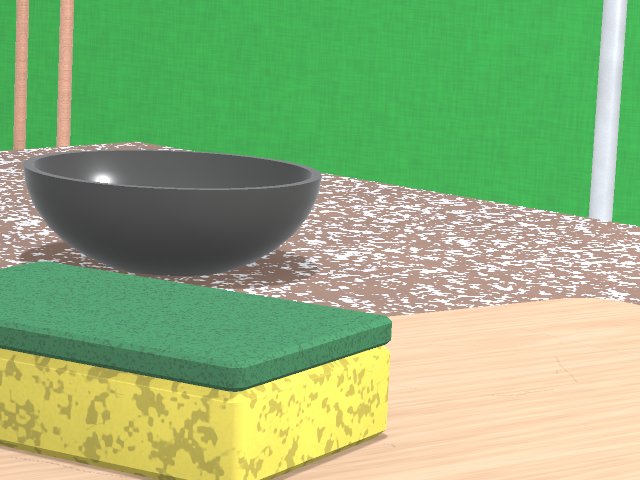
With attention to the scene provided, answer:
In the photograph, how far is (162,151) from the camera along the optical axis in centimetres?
71.1

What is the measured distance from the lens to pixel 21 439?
439 mm

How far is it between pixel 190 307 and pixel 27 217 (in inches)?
11.85

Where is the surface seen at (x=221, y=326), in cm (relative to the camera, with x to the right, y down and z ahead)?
(-2.1, 1.8, 44.4)

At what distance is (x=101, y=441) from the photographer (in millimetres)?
429

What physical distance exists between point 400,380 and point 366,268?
0.161 m

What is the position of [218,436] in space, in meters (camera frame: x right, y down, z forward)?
(-0.020, 0.039, 0.414)

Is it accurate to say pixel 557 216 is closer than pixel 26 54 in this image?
Yes

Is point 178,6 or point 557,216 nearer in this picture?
point 557,216

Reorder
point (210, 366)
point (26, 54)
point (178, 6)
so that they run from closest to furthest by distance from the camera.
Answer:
point (210, 366), point (26, 54), point (178, 6)

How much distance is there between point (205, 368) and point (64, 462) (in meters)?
0.042

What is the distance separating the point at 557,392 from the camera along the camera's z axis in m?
0.519

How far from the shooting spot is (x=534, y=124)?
3249mm

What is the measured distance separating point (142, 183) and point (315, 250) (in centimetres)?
6.3

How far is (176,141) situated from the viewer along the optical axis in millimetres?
3529

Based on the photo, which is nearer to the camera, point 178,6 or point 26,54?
point 26,54

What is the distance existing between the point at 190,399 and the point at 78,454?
3.1 cm

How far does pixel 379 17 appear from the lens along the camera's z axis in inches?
131.49

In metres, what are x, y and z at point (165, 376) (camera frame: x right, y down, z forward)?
(-0.031, 0.027, 0.419)

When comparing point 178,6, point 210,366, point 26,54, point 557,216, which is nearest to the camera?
point 210,366

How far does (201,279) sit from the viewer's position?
649 millimetres

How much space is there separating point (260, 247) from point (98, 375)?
0.223 meters

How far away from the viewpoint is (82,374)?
0.429 m
